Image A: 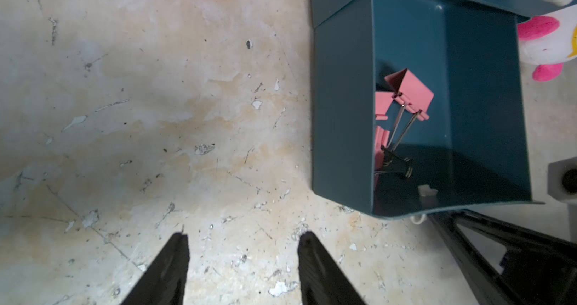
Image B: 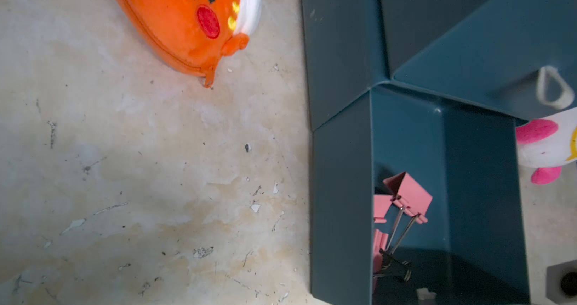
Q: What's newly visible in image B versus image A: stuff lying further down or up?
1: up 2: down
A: 1
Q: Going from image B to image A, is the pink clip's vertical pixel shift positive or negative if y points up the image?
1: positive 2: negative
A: 1
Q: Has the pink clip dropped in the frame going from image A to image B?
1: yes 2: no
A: 1
